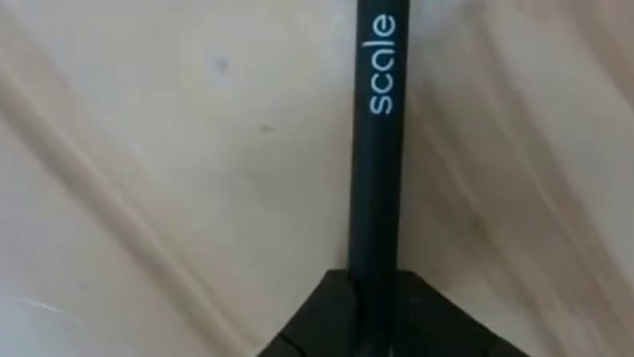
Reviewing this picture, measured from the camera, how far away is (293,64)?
108 millimetres

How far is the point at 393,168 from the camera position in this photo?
9.7cm

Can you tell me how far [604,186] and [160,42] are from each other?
0.313 feet

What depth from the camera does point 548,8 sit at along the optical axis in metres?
0.10

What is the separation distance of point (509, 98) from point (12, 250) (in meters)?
0.11

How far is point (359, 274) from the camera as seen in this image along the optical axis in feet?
0.32

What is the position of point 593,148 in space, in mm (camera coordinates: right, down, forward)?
(55, -6, 102)

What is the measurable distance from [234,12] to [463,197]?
0.06 m

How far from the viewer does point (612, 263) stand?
0.10 m

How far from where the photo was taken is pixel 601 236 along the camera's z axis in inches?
4.03

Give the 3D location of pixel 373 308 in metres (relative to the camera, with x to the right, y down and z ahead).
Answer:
(0.011, 0.025, 0.098)

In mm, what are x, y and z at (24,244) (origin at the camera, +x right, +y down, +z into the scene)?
(-66, 15, 117)

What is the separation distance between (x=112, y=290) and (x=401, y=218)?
6.6 cm

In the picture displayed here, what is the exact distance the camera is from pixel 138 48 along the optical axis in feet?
0.37

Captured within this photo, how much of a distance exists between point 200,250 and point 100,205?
0.081 feet

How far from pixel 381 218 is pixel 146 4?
0.07 m

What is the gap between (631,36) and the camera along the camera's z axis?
0.10 metres

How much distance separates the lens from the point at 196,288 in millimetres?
113
